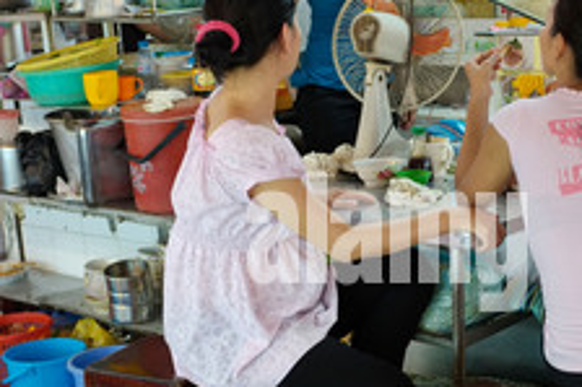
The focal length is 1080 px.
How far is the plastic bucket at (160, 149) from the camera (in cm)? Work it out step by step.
Edge pixels: (165, 108), (165, 215)
Real size ≈ 33.4 cm
Size in the image = 215 - 108 = 107 px
Distance from the camera = focal length × real size / size in the image = 1080 × 33.4 / 107 = 337.1 cm
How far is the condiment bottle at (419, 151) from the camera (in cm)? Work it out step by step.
Edge pixels: (421, 127), (420, 169)
Real size ≈ 11.1 cm
Size in the image = √((421 - 420)² + (169 - 127)²) = 42 px
Distance from the camera = focal length × real size / size in the image = 1080 × 11.1 / 42 = 285.4 cm
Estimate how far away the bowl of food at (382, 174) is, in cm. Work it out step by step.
Edge pixels: (353, 166), (407, 161)
Real size ≈ 13.6 cm
Size in the image = √((407 - 353)² + (166 - 161)²) = 54 px
Distance from the camera = focal length × real size / size in the image = 1080 × 13.6 / 54 = 272.0 cm
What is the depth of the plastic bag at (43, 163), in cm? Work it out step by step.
Edge pixels: (36, 131), (46, 197)
Real size ≈ 23.7 cm
Size in the image = √((46 - 36)² + (197 - 131)²) = 67 px
Distance from the camera = focal length × real size / size in the image = 1080 × 23.7 / 67 = 382.0 cm
